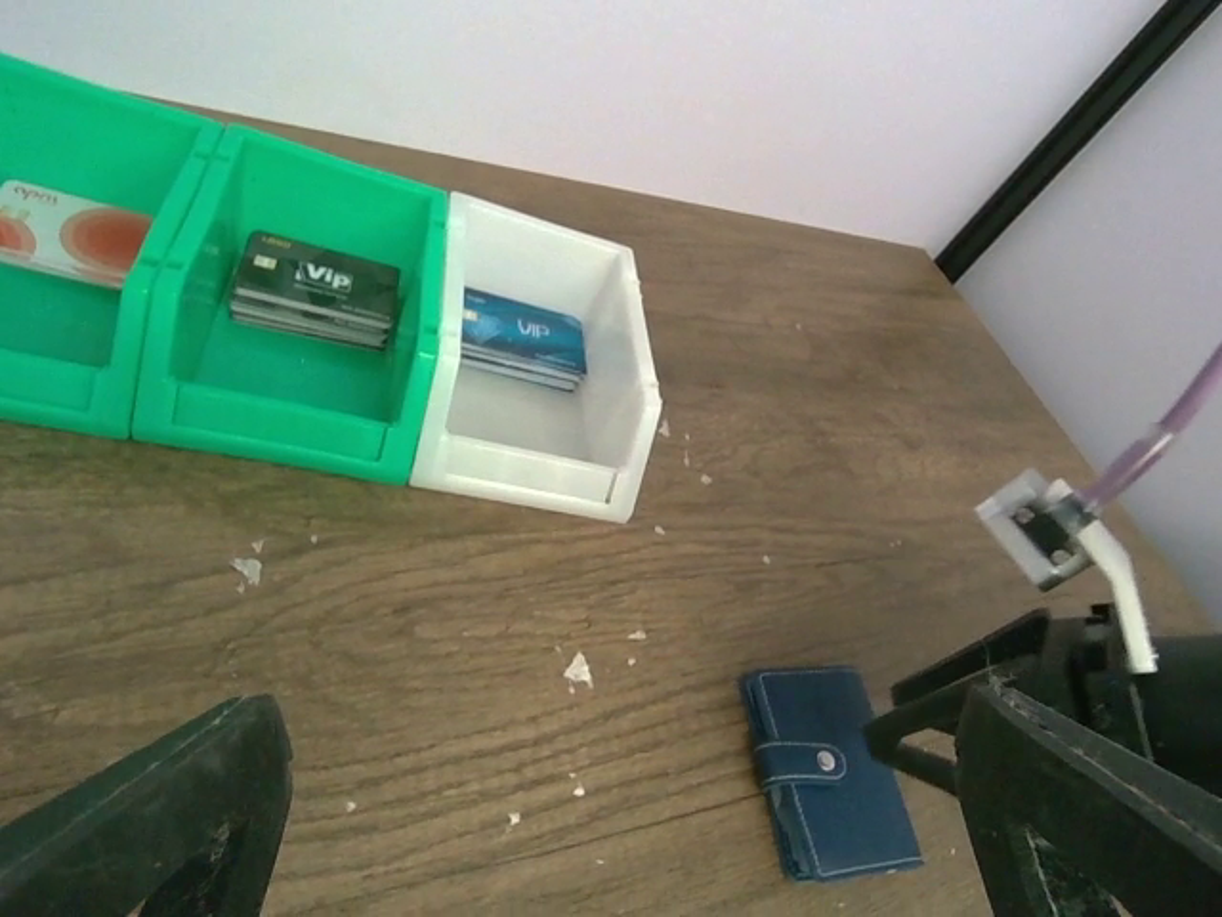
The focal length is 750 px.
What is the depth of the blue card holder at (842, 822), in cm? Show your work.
Actual size ≈ 10.1 cm
Edges: (799, 670), (855, 874)
Size in the image = √((855 − 799)² + (874 − 670)²) = 212 px
Depth = focal length × actual size / size in the image = 750 × 10.1 / 212 = 35.7 cm
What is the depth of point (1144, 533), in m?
0.70
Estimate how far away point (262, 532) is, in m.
0.35
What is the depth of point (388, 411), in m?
0.40
